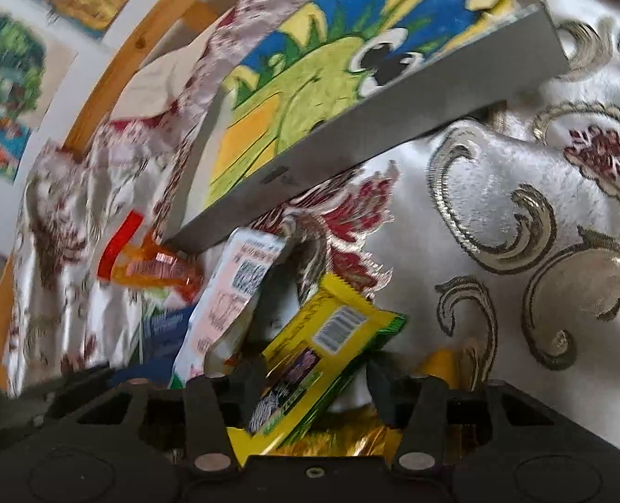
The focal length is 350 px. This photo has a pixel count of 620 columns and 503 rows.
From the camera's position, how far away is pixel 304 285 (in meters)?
0.200

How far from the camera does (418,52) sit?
0.189 m

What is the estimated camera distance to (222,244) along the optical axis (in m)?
0.306

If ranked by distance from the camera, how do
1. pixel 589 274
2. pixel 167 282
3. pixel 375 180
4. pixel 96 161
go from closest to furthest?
1. pixel 589 274
2. pixel 375 180
3. pixel 167 282
4. pixel 96 161

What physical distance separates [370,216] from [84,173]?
23.90 inches

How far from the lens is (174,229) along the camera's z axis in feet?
1.131

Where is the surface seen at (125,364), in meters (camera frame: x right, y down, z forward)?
(-0.210, 0.124, 0.340)

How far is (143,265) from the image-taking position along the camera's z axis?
0.290 m

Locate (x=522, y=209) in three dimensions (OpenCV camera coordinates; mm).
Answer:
(87, -19, 124)

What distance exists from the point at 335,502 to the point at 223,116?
1.495ft

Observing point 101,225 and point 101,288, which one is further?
point 101,225

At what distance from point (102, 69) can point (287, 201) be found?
2.222ft

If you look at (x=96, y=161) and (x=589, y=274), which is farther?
(x=96, y=161)

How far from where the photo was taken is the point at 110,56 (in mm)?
571

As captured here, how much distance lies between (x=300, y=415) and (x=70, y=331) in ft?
1.605

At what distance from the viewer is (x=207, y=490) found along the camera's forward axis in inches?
1.83

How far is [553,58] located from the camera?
103 mm
